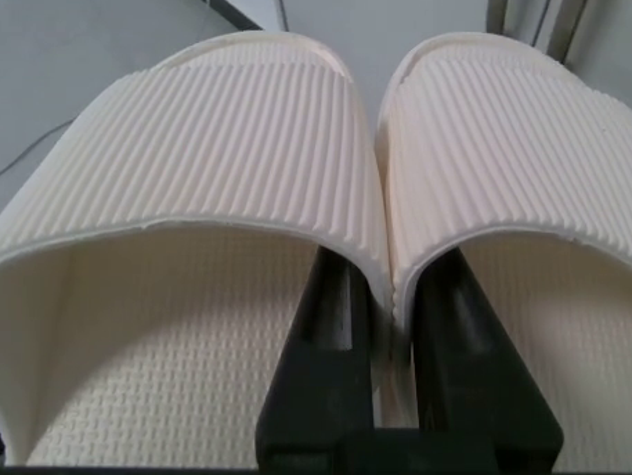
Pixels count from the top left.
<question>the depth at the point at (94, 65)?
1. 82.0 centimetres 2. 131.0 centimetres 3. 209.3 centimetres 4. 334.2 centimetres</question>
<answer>2</answer>
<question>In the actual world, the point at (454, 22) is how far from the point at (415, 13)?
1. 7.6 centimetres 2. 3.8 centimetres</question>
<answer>2</answer>
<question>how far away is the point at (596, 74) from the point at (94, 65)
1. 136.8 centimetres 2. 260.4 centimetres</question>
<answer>1</answer>
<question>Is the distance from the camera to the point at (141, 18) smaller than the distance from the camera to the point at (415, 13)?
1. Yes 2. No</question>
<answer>2</answer>
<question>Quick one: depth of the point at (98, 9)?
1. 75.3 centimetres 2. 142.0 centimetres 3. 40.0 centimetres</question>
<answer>2</answer>
